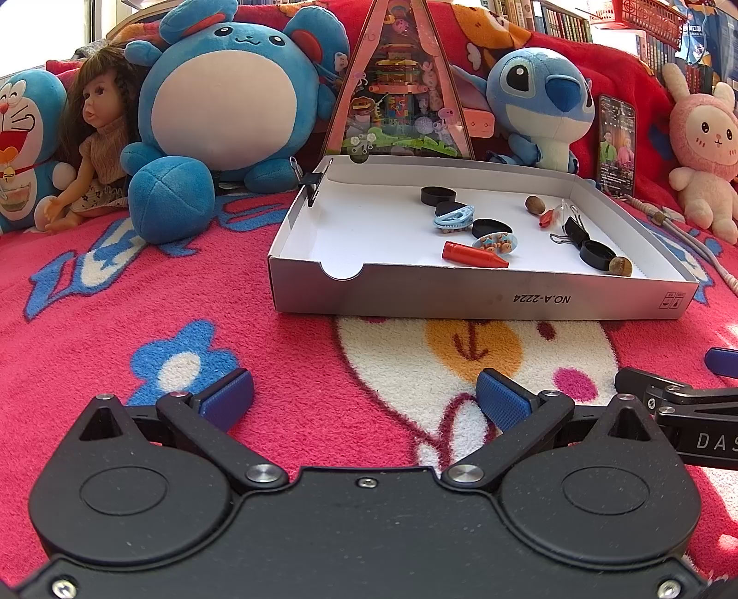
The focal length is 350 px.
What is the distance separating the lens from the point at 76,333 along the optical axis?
159 mm

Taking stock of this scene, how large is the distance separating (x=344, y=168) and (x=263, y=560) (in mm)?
353

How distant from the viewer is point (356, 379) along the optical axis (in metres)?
0.151

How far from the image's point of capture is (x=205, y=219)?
0.832ft

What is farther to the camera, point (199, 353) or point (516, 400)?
point (199, 353)

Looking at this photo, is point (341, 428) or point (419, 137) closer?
point (341, 428)

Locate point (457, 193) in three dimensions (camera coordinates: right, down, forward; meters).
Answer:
(0.094, -0.100, 0.338)

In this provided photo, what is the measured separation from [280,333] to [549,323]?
151mm

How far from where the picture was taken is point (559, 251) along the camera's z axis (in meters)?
0.251

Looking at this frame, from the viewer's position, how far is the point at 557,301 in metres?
0.172

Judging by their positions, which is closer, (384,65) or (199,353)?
(199,353)

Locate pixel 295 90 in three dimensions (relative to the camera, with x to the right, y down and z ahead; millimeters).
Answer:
(-70, -197, 294)

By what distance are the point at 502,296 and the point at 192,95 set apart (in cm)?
30.4

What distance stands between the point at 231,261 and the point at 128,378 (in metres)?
0.109

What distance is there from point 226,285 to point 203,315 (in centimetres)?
2.9

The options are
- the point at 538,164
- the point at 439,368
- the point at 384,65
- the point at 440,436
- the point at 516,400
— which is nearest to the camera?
the point at 516,400

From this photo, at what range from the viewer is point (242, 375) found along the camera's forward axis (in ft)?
0.422

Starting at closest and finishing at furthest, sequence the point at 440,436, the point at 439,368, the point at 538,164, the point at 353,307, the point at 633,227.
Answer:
the point at 440,436, the point at 439,368, the point at 353,307, the point at 633,227, the point at 538,164

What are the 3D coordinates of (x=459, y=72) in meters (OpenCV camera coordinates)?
(0.114, -0.267, 0.350)

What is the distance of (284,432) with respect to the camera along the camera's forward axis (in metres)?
0.127

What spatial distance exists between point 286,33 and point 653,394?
440mm

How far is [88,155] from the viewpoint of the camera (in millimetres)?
298

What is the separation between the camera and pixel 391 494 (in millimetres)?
56
